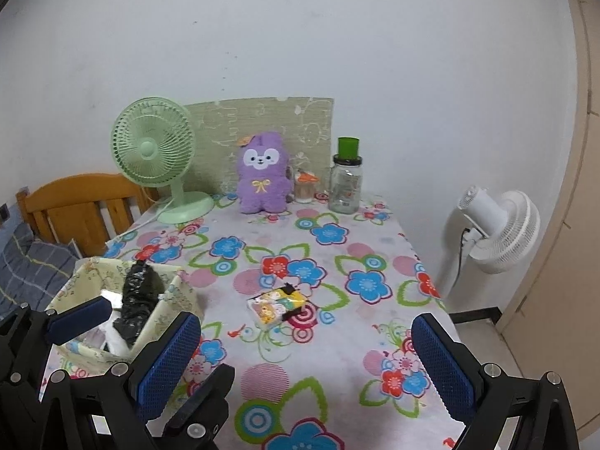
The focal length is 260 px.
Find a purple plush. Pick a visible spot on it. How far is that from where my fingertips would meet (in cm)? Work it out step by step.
Where the fingertips would meet: pixel (307, 312), depth: about 12.9 cm
Purple plush: pixel (264, 185), depth: about 60.2 cm
Forward = object depth - fingertip depth = 60.2 - 12.9 = 47.3 cm
Right of the fingertips: about -9.8 cm
Down from the fingertips: about -17.4 cm
Distance = sqrt(forward^2 + right^2 + down^2) = sqrt(47.3^2 + (-9.8)^2 + (-17.4)^2) = 51.3 cm
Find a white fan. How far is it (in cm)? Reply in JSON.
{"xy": [506, 230], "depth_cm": 57.0}
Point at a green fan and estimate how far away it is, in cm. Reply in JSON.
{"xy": [154, 142], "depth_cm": 43.8}
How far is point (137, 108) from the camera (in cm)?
39.8
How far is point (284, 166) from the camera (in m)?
0.629
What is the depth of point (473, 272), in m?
0.952
